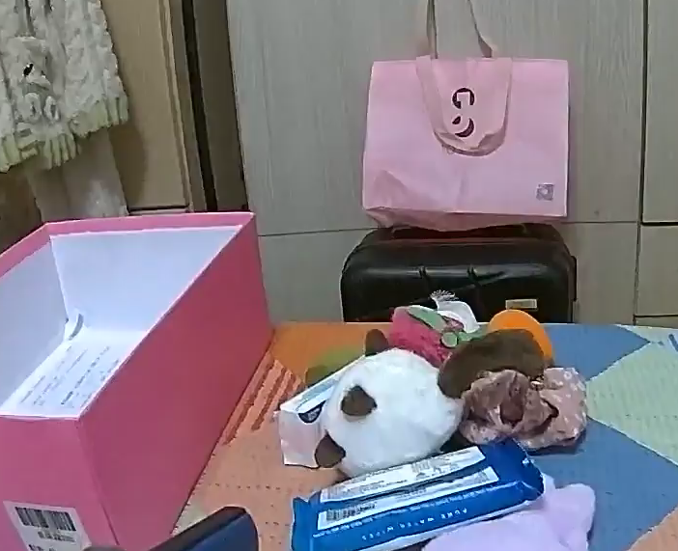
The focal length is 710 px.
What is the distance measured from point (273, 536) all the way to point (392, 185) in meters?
0.797

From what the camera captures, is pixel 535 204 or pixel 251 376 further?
pixel 535 204

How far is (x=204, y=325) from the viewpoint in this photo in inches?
18.06

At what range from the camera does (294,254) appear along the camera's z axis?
134.3 centimetres

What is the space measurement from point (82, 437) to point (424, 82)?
0.926 meters

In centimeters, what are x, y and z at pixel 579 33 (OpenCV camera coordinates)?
(38.2, -41.3, 110.7)

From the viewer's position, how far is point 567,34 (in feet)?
3.649

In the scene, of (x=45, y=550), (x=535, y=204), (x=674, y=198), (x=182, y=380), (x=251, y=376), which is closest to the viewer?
(x=45, y=550)

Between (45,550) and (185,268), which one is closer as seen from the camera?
(45,550)

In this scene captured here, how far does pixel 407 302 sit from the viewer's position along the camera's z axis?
3.594ft

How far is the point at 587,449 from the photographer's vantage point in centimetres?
41.8

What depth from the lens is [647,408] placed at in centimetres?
45.0

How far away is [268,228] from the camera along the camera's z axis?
1.335m

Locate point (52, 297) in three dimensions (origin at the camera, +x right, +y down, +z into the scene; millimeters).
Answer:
(-262, 14, 618)

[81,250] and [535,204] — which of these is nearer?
[81,250]

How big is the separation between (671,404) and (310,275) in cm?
95.2

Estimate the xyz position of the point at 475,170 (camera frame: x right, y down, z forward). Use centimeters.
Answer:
(20.6, -16.3, 108.7)

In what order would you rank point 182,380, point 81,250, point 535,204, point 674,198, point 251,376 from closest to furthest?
point 182,380 → point 251,376 → point 81,250 → point 535,204 → point 674,198

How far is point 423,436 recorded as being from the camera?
381 millimetres

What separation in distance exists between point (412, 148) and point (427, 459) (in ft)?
2.595

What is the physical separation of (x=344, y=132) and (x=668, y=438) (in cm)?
91.9

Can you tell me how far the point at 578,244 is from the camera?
1247 mm

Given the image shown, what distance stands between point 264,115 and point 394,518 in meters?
1.023
